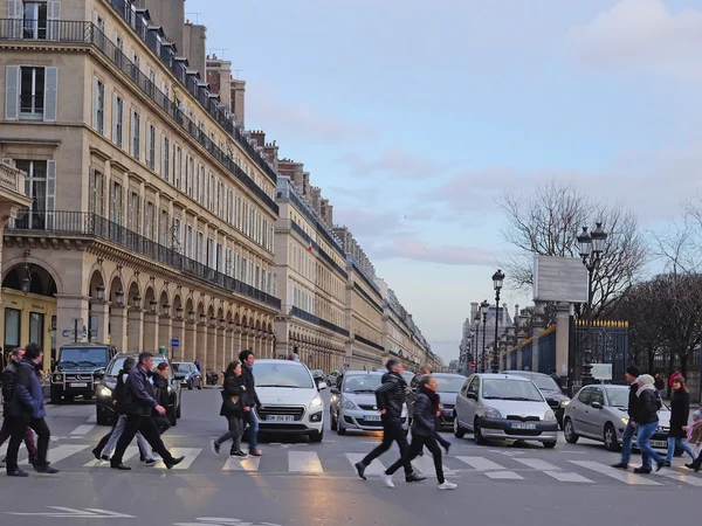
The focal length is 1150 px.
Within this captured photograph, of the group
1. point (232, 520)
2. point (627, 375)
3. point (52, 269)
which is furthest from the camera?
point (52, 269)

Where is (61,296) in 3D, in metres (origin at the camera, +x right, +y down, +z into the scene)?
(-11.63, 1.34, 46.34)

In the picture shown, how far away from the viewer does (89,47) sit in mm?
47031

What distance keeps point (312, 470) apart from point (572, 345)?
84.3ft

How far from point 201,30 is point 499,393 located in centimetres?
5274

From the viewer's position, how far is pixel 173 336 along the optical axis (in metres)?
65.0

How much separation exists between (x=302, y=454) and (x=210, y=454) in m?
1.61

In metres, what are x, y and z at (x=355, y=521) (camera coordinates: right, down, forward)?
(0.04, 2.63, 11.73)

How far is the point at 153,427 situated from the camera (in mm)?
16438

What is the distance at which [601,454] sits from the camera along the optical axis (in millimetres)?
22875

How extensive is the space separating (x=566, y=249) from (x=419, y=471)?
44724 mm

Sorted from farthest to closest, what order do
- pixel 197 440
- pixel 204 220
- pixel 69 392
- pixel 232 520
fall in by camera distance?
pixel 204 220 > pixel 69 392 > pixel 197 440 > pixel 232 520

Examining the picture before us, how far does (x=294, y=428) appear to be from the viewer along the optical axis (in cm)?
2239

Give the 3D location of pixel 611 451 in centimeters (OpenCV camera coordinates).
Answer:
(535, 388, 2369)

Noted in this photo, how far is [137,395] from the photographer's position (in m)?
16.3

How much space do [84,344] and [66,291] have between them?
858 centimetres

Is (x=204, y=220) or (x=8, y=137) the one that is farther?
(x=204, y=220)

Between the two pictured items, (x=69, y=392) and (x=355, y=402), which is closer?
(x=355, y=402)

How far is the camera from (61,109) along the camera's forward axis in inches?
1863

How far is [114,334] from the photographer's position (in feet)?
174

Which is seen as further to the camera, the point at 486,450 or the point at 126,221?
the point at 126,221

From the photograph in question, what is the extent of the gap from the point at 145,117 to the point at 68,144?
9.88m

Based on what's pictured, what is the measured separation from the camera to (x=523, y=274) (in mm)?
63812
